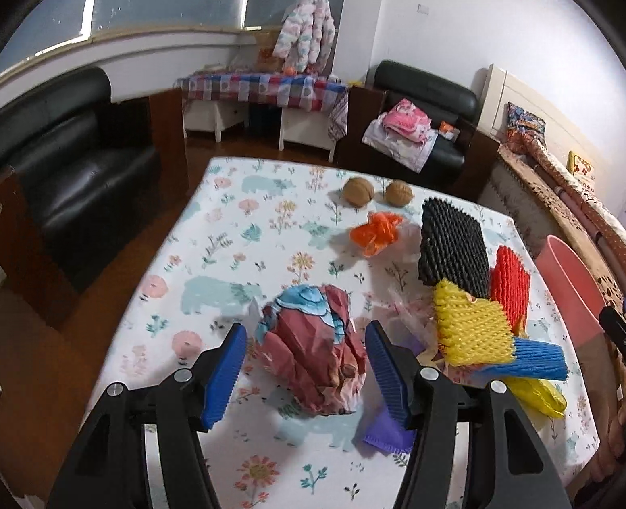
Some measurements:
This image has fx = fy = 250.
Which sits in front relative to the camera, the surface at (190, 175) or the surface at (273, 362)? Looks like the surface at (273, 362).
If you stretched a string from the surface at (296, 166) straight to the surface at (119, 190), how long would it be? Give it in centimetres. ~74 centimeters
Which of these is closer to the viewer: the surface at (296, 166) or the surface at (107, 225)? That would be the surface at (296, 166).
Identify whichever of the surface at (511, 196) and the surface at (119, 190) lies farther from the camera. The surface at (511, 196) is the farther one.
